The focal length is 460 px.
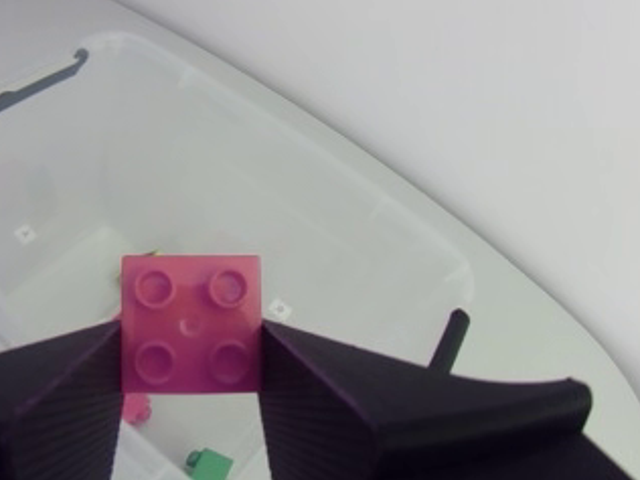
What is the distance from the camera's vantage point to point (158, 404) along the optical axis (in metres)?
0.310

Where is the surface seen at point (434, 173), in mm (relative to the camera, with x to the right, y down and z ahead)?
(147, -81, 569)

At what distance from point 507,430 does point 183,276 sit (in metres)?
0.071

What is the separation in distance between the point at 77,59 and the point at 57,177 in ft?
0.297

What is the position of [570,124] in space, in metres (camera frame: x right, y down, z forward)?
(0.285, -0.117, 0.446)

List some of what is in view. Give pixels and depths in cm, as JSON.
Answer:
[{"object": "held brick", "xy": [191, 304], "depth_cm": 9.4}]

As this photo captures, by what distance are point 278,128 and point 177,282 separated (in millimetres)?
184

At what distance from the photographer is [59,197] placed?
306mm

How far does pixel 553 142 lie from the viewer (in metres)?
0.468

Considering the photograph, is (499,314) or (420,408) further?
(499,314)

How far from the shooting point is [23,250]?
30.0 centimetres

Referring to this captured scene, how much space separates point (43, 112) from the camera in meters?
0.247

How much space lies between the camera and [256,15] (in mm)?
547

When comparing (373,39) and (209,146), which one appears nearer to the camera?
(209,146)

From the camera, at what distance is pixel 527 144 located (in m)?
0.487

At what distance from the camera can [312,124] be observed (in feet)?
1.894

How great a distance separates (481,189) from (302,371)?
1.726 ft

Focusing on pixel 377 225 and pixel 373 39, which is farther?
pixel 373 39
